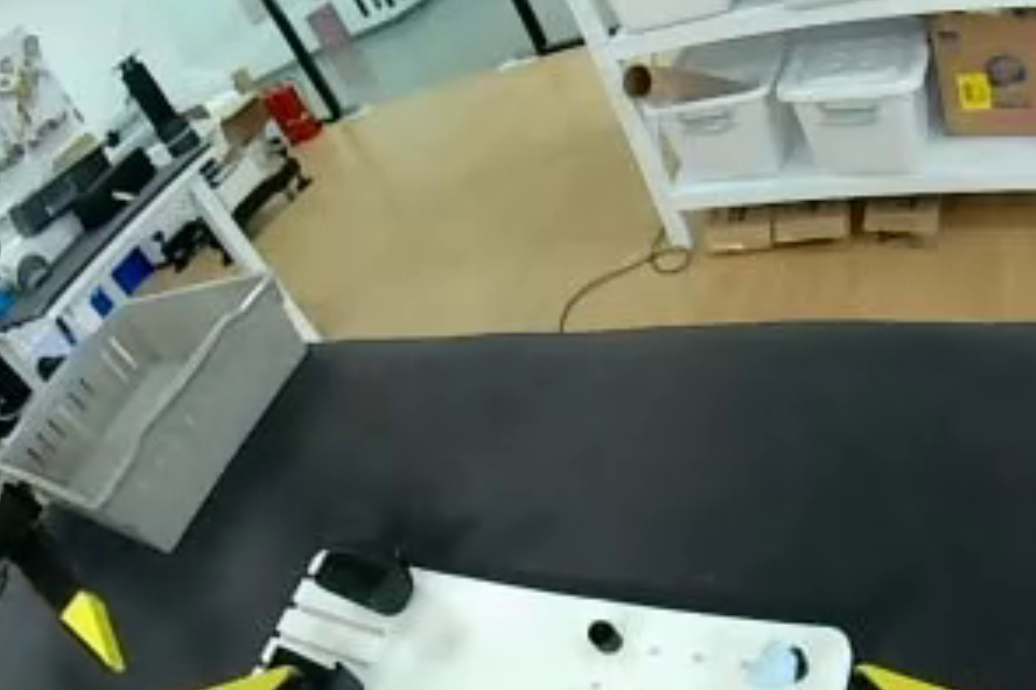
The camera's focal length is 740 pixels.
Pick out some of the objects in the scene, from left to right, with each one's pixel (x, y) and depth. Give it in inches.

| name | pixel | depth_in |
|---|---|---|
| white storage bin | [740, 134] | 61.6 |
| cardboard box | [740, 229] | 69.2 |
| cardboard box | [803, 222] | 65.7 |
| white storage bin | [859, 99] | 52.6 |
| cardboard box | [918, 218] | 59.9 |

